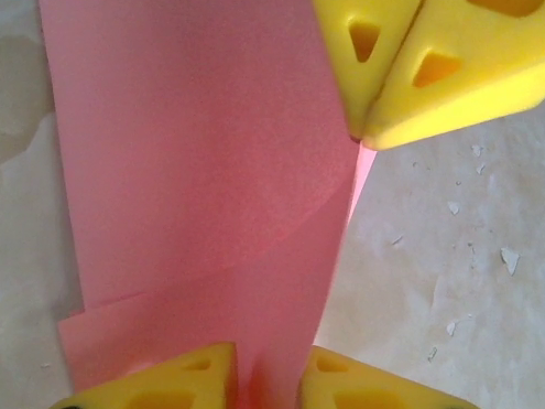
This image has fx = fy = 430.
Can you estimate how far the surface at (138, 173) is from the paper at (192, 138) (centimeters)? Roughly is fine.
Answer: 2 centimeters
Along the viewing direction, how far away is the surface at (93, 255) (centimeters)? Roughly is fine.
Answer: 10 centimeters
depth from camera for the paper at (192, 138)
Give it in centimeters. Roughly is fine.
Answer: 13 centimeters
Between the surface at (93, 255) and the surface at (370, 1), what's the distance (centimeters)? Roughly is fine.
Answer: 8 centimeters
